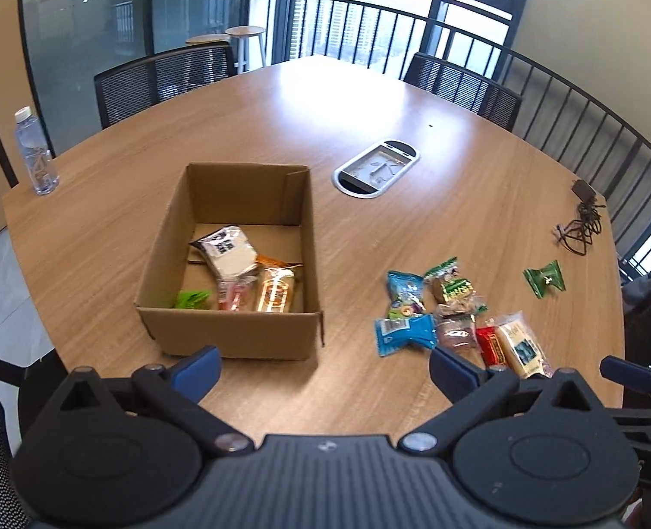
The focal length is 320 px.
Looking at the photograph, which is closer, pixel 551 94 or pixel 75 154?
pixel 75 154

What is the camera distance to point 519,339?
0.34 m

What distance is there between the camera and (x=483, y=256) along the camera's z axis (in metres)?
0.46

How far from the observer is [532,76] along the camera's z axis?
1.19m

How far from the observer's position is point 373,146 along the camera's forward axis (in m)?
0.62

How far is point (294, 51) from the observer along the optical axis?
197.1 centimetres

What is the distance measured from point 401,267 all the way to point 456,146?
447 mm

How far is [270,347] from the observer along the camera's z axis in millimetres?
275

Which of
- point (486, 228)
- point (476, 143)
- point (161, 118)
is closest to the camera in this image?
point (486, 228)

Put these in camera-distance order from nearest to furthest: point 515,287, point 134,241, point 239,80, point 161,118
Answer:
point 134,241, point 515,287, point 161,118, point 239,80

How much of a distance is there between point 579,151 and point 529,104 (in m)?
0.37

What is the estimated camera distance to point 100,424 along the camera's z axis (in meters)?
0.05

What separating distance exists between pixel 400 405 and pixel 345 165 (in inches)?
16.28

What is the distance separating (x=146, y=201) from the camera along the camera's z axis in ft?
1.43

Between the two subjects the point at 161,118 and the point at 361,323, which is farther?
the point at 161,118

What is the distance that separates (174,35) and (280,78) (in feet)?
4.94

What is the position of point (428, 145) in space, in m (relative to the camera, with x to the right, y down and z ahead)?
(0.229, -0.267, 0.661)

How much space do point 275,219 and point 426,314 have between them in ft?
0.74

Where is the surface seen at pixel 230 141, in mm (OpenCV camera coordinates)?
(-182, -236, 568)

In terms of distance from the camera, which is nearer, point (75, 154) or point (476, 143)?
point (75, 154)

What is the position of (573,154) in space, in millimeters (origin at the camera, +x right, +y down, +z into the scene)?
(1325, -602, 1266)

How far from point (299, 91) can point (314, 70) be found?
234 millimetres

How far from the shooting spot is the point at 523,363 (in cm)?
31.8
